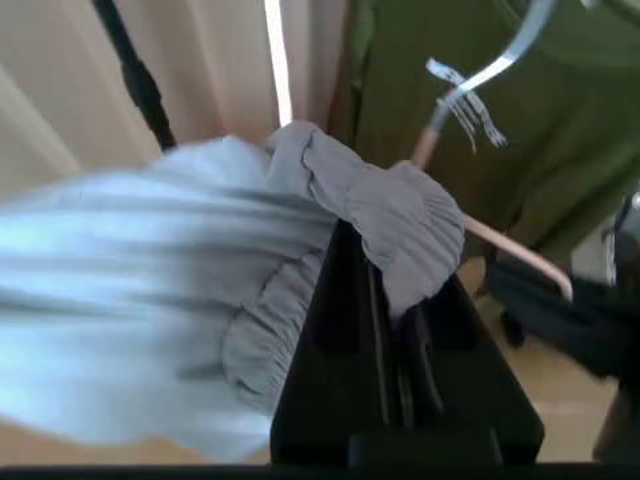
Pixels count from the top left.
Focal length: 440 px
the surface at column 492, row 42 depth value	18.2 inches
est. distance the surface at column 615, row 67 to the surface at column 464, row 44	6.7 inches
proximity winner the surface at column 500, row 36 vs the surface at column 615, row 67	The surface at column 615, row 67
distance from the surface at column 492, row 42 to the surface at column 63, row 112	26.5 inches
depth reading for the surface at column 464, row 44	19.4 inches
